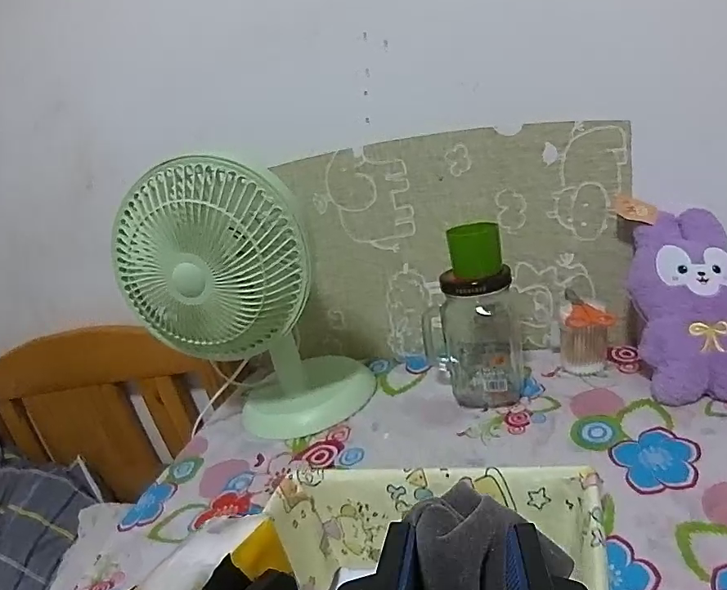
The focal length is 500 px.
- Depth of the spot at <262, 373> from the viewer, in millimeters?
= 741
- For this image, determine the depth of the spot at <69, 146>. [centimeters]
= 73.9
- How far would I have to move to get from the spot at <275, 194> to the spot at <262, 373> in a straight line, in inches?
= 14.6
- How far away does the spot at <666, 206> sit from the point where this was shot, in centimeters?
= 51.0
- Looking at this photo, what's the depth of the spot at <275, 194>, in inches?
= 17.3
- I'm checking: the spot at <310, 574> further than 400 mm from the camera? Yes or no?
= no
